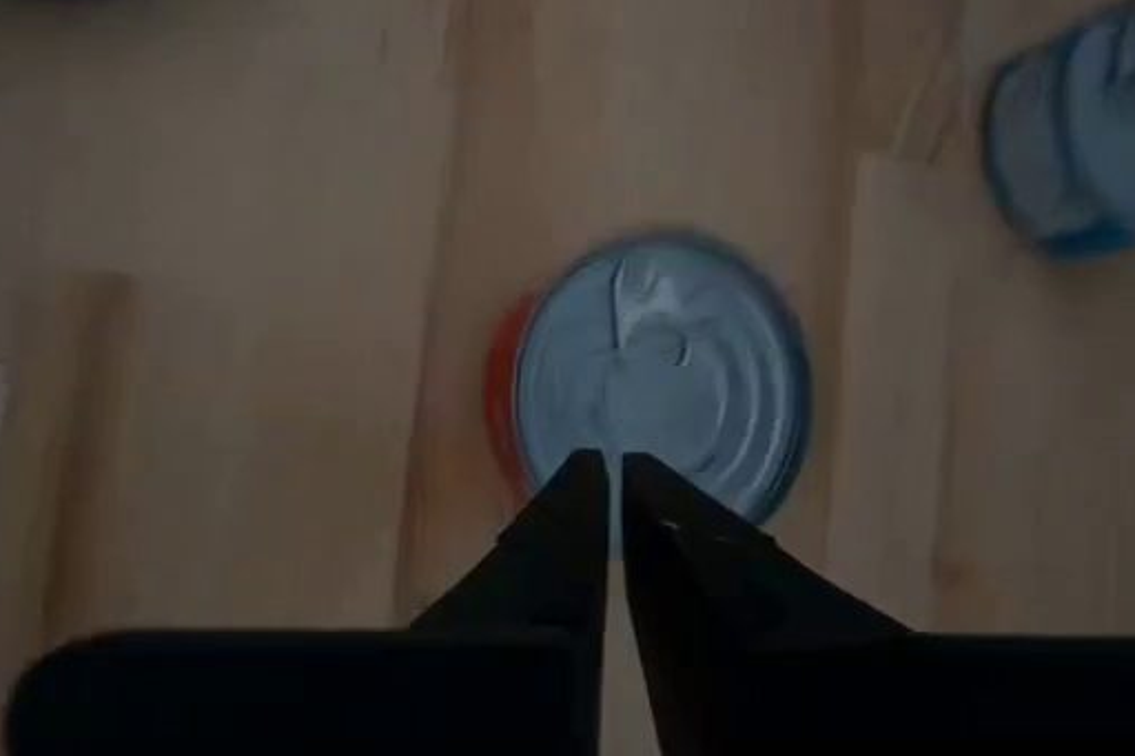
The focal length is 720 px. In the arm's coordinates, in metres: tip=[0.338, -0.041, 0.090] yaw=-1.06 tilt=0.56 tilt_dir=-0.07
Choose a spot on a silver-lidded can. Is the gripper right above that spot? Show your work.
Silver-lidded can: at (1107, 127)
Spot straight below the gripper: (485, 469)
Offset right in the picture ≈ 0.213 m
Offset up in the picture ≈ 0.116 m
Picture right, in the arm's axes = (cos(yaw), sin(yaw)) = (cos(-1.06), sin(-1.06)) = (0.489, -0.872)
Picture up, in the arm's axes = (-sin(yaw), cos(yaw)) = (0.872, 0.489)
Move = offset right × picture right + offset up × picture up = 0.213 × (0.489, -0.872) + 0.116 × (0.872, 0.489) = (0.205, -0.129) m
New position = tip + move = (0.338, -0.041) + (0.205, -0.129) = (0.543, -0.170) m
Distance to move = √(0.205² + (-0.129)²) = 0.242 m
Lined up (within 0.02 m)? 0.242 ≥ 0.02, so no
